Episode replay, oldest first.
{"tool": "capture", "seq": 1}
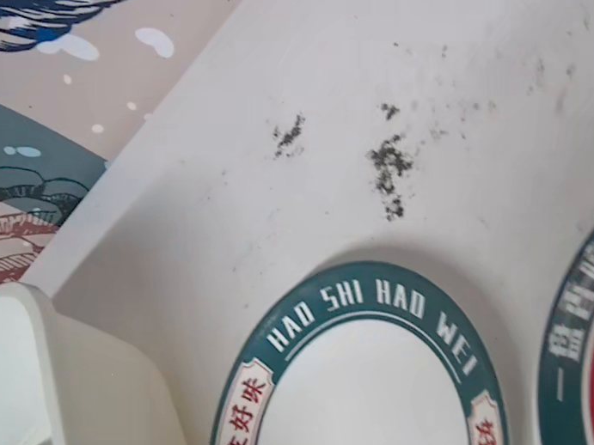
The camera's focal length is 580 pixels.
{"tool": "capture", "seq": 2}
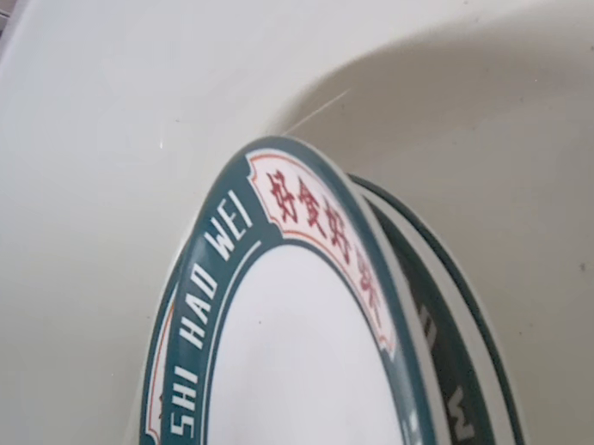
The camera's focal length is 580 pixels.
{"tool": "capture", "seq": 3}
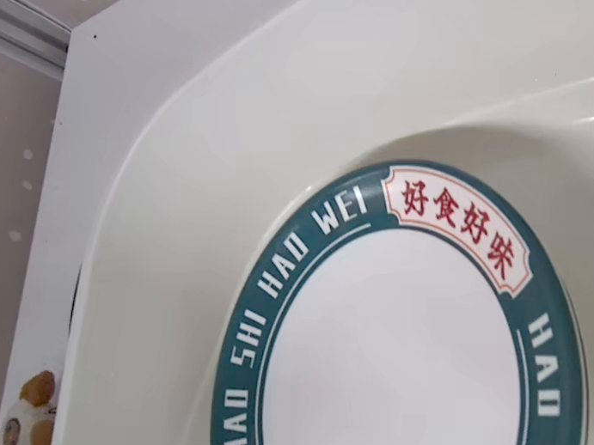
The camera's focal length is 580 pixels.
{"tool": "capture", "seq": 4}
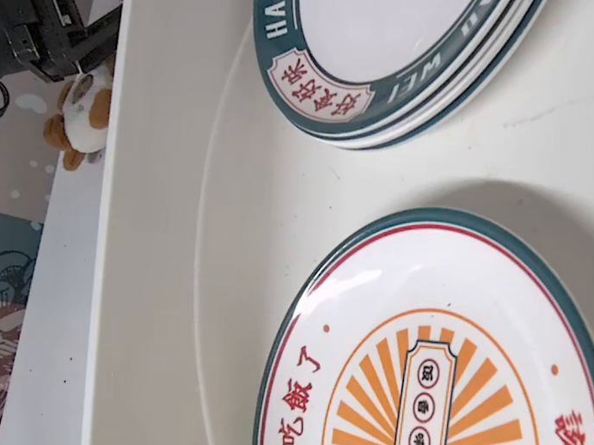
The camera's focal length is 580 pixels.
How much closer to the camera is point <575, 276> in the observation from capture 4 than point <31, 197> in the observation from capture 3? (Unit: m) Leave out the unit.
0.487
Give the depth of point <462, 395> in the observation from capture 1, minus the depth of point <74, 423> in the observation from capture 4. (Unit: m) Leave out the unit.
-0.280
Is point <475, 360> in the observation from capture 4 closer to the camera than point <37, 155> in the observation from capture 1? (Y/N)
Y
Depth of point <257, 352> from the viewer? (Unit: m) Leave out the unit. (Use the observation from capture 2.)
0.181
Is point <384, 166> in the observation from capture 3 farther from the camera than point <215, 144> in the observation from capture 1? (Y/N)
N
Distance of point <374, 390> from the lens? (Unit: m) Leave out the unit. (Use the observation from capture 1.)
0.268
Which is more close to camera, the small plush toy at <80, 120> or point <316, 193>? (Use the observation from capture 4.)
point <316, 193>
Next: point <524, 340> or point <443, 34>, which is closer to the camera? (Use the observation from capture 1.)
point <524, 340>
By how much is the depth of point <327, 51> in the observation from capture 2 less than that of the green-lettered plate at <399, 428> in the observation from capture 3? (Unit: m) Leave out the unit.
0.054
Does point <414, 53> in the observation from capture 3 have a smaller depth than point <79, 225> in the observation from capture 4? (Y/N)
Y
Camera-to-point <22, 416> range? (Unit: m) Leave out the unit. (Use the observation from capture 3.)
0.449
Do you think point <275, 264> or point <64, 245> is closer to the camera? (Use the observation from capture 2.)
point <275, 264>
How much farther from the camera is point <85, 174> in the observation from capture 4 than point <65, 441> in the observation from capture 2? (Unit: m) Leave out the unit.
0.352
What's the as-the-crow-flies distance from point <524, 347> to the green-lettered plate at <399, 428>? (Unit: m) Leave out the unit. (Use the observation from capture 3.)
0.062
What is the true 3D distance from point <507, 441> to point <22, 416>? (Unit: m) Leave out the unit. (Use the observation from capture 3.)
0.384
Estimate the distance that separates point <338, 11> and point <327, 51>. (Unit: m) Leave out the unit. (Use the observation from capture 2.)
0.015
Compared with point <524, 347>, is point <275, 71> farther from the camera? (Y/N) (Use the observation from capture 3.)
Y
